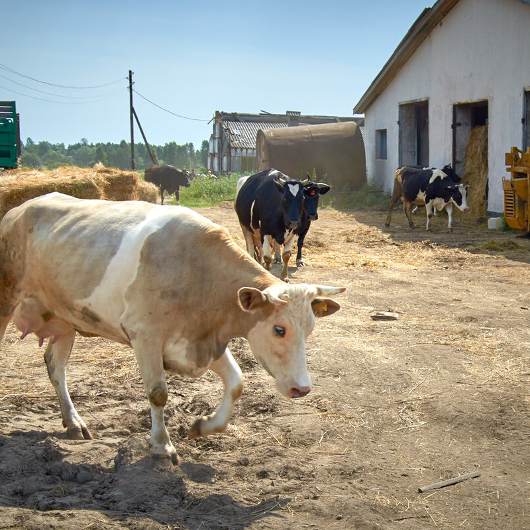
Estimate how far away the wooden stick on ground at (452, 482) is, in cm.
353.5
